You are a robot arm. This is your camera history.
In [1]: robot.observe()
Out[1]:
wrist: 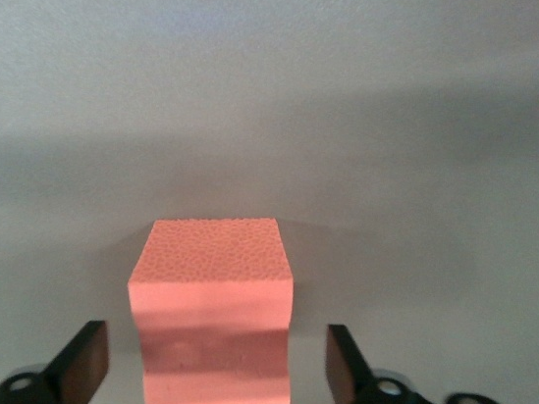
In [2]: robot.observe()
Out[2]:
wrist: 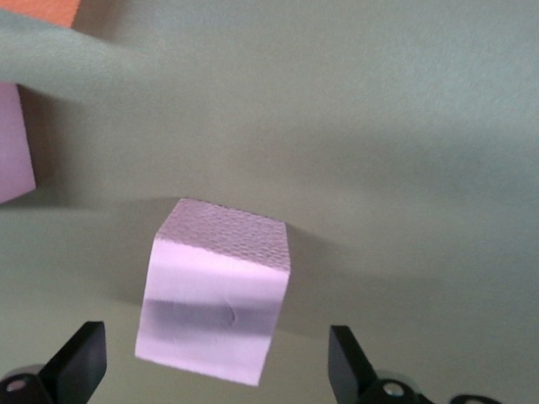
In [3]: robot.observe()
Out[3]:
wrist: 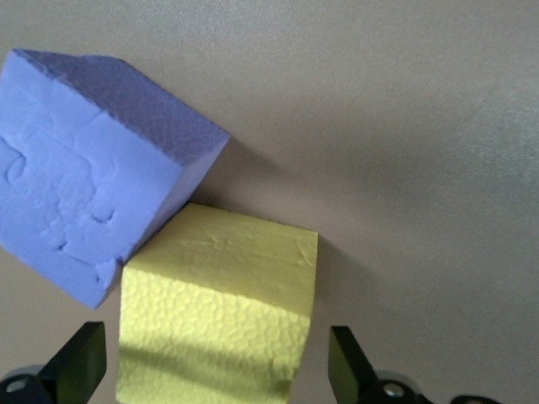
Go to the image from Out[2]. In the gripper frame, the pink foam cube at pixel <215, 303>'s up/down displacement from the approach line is 1.8 centimetres up.
